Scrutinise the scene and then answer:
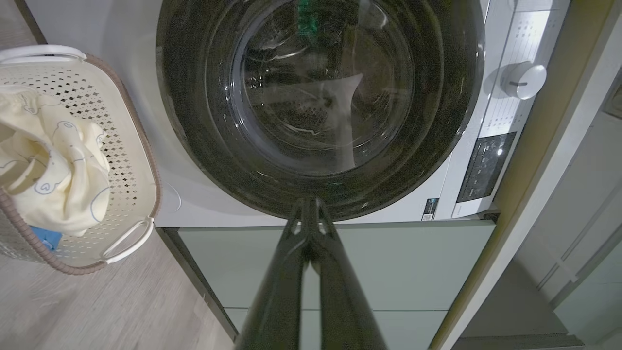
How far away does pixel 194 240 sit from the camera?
67.5 cm

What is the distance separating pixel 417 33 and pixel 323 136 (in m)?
0.224

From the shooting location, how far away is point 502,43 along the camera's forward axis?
32.7 cm

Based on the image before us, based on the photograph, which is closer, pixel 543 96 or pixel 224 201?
pixel 543 96

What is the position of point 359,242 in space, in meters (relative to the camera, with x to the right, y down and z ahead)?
(0.129, 0.182, 0.598)

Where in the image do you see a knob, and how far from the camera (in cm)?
(524,80), 33.6 cm

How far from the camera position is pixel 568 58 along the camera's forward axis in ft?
1.029

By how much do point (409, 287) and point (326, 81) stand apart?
0.612 meters

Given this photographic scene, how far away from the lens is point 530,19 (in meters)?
0.308

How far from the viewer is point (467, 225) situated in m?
0.524

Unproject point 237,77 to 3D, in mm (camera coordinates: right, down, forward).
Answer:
(-122, -159, 407)

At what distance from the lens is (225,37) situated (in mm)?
355

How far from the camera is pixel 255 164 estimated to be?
46.1 centimetres

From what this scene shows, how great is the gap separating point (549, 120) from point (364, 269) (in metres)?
0.510

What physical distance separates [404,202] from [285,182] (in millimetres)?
259

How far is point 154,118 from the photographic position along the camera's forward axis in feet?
1.469

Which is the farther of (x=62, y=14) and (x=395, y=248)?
(x=395, y=248)

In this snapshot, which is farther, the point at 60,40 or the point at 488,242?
the point at 488,242
